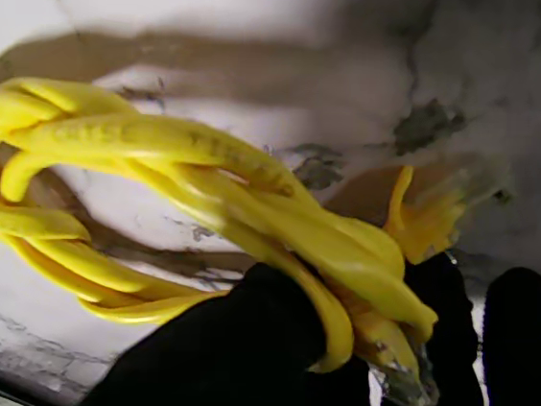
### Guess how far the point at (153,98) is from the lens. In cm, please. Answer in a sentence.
The point at (153,98) lies at roughly 10.0 centimeters from the camera.

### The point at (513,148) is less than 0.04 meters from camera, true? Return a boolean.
False

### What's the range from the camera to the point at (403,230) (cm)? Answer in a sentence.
The camera sees the point at (403,230) at a depth of 10.9 centimeters.

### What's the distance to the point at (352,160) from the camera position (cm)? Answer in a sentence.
Measured from the camera, the point at (352,160) is 10.6 centimeters away.

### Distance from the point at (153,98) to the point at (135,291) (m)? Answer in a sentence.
From the point at (135,291) to the point at (153,98) it is 0.054 meters.

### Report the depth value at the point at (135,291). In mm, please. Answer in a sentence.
The range from the camera to the point at (135,291) is 133 millimeters.

